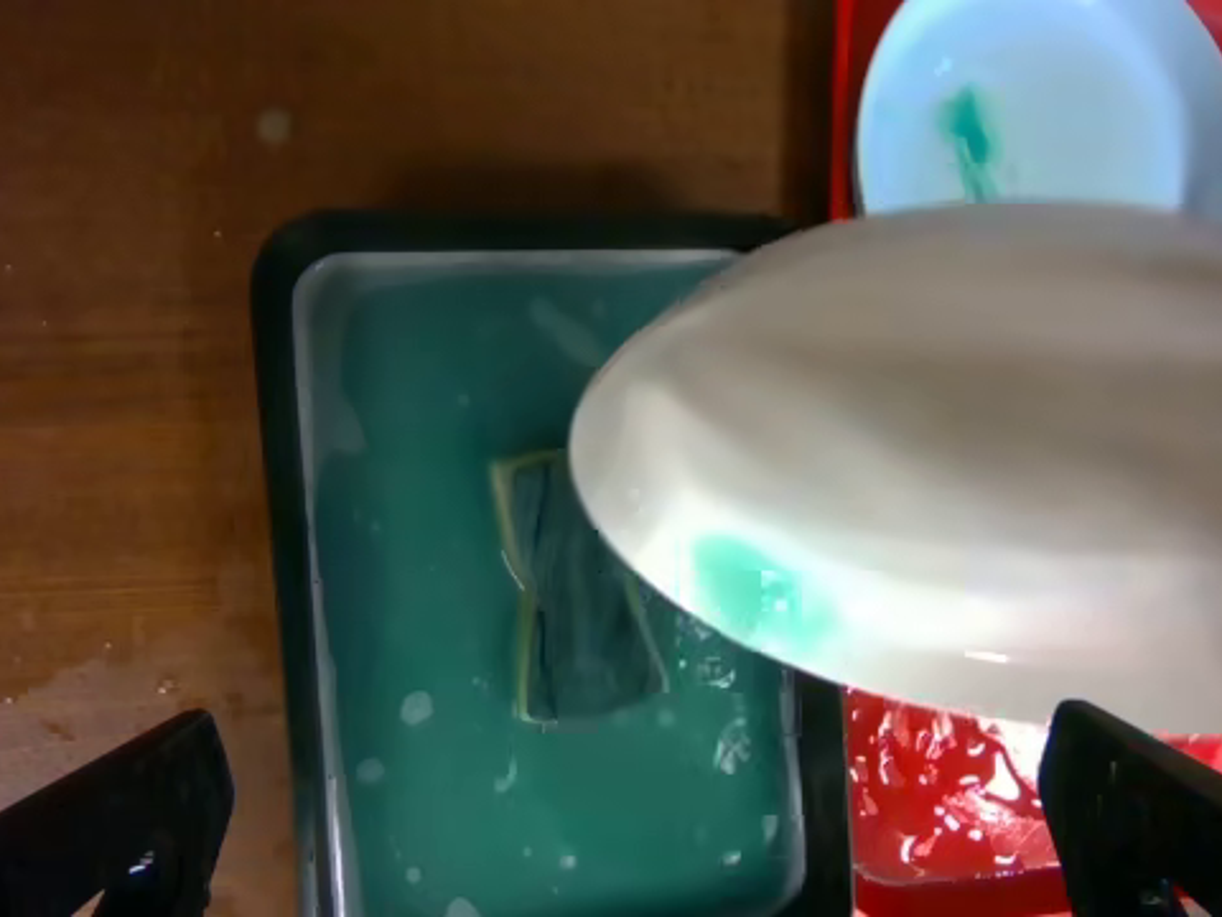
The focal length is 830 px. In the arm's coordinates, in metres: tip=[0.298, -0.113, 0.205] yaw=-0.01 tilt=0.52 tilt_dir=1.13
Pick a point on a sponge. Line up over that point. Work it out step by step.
Sponge: at (576, 599)
Going straight down, the gripper lands at: (503, 561)
Offset right in the picture ~ 0.025 m
Offset up in the picture ~ -0.013 m
Picture right, in the arm's axes = (cos(yaw), sin(yaw)) = (cos(-0.01), sin(-0.01)) = (1.000, -0.010)
Picture up, in the arm's axes = (-sin(yaw), cos(yaw)) = (0.010, 1.000)
Move = offset right * picture right + offset up * picture up = 0.025 * (1.000, -0.010) + (-0.013) * (0.010, 1.000) = (0.025, -0.013) m
New position = tip + move = (0.298, -0.113) + (0.025, -0.013) = (0.323, -0.126) m
Length of the move = sqrt(0.025**2 + (-0.013)**2) = 0.028 m
Lined up before the move (within 0.02 m)? 0.028 >= 0.02, so no
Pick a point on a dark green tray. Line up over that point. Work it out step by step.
Dark green tray: at (296, 513)
Going straight down, the gripper lands at: (503, 561)
Offset right in the picture ~ -0.070 m
Offset up in the picture ~ 0.017 m
Picture right, in the arm's axes = (cos(yaw), sin(yaw)) = (cos(-0.01), sin(-0.01)) = (1.000, -0.010)
Picture up, in the arm's axes = (-sin(yaw), cos(yaw)) = (0.010, 1.000)
Move = offset right * picture right + offset up * picture up = -0.070 * (1.000, -0.010) + 0.017 * (0.010, 1.000) = (-0.070, 0.018) m
New position = tip + move = (0.298, -0.113) + (-0.070, 0.018) = (0.228, -0.095) m
Length of the move = sqrt((-0.070)**2 + 0.018**2) = 0.072 m
Lined up before the move (within 0.02 m)? 0.072 >= 0.02, so no
